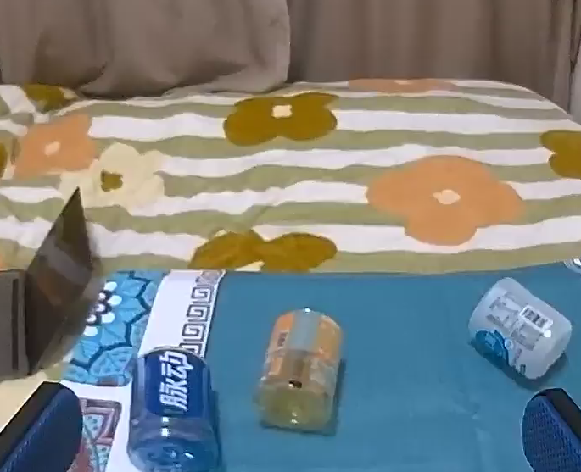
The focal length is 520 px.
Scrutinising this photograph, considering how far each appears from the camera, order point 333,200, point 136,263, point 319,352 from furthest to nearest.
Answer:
point 333,200, point 136,263, point 319,352

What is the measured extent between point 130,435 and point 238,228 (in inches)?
24.37

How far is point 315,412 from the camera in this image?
38.0cm

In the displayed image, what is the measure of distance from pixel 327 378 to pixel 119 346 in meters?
0.213

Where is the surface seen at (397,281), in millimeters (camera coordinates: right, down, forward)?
(110, 47, 531)

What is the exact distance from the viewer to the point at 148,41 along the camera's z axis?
141.8cm

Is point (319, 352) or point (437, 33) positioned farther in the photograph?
point (437, 33)

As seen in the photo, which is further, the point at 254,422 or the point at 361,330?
the point at 361,330

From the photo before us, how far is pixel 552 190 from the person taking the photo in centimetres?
95.6

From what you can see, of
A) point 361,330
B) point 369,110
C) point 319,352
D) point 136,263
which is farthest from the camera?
point 369,110

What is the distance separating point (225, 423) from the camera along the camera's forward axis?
0.405 metres

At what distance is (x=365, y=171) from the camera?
104.5 cm

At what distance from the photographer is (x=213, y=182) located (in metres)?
1.063

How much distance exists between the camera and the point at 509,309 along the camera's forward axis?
1.344 ft

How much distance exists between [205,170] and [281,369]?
0.782 meters

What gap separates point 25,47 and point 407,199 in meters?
1.247

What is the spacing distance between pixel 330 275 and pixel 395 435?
204mm

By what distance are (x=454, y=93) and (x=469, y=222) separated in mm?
580

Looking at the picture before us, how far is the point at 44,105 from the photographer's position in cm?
143.1

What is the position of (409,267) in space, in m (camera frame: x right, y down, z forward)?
(0.192, 0.050, 0.829)

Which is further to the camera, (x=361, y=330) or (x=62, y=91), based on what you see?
(x=62, y=91)

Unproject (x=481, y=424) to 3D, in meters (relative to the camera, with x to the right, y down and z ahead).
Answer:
(0.154, 0.154, 0.385)

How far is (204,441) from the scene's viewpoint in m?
0.345
